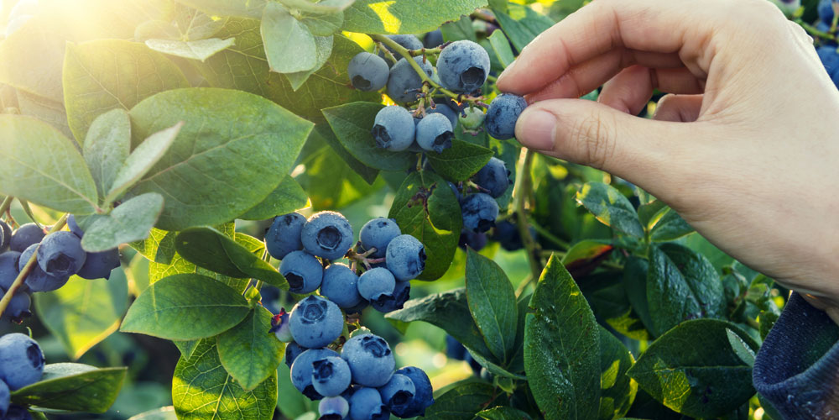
1. Would you mind estimating how wide the large green leaf @ [217, 152] is? (in centimetres)
3.8
2. What is the depth value of the blueberry @ [315, 322]? (in centimetres)
25.5
3. How much jaw opening does the blueberry @ [315, 322] require? (in centimetres)
1.6
4. Quick check: how far is the large green leaf @ [217, 152] from the blueberry @ [315, 322]? (in centimetres)
6.0
